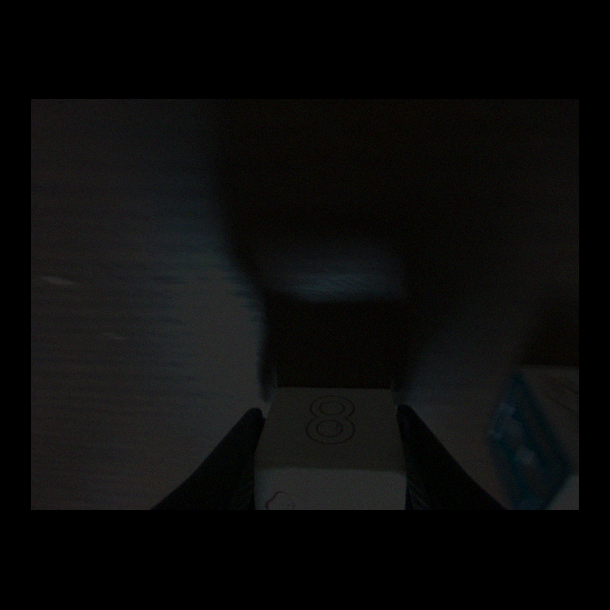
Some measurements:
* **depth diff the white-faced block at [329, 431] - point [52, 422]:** -36 millimetres
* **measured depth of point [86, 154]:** 70 millimetres
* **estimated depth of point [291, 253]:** 78 millimetres
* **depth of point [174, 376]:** 100 millimetres
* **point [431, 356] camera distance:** 90 millimetres
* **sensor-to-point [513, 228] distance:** 71 millimetres
